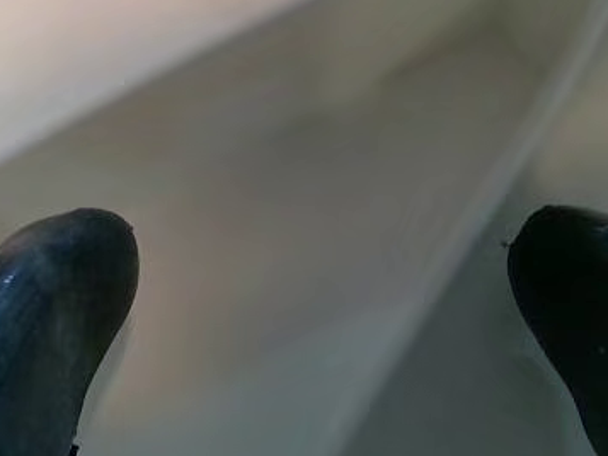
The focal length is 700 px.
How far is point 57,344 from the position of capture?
0.07 meters

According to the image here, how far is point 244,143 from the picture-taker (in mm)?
120

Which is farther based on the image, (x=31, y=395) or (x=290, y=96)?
(x=290, y=96)

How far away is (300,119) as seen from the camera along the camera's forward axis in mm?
122

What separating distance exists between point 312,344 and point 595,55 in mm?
66

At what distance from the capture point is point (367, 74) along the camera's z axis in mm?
123

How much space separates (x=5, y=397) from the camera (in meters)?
0.06

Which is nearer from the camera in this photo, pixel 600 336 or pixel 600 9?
pixel 600 336

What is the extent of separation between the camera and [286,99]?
12.3 centimetres

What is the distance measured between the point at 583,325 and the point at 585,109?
41mm

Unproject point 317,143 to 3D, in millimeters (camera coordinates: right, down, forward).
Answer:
(2, -14, 119)

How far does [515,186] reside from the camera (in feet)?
0.35

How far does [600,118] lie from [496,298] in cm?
3.6

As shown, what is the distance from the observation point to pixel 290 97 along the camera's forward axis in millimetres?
123

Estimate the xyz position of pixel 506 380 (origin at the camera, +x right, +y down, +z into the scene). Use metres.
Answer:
(0.027, 0.021, 0.097)

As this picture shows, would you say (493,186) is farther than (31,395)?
Yes

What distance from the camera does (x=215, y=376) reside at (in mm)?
104

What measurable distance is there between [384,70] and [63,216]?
0.06 meters

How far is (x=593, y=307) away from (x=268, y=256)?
0.159 ft

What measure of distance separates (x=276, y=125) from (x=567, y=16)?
0.05m

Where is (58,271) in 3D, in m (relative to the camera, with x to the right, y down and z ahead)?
(-0.027, 0.005, 0.077)
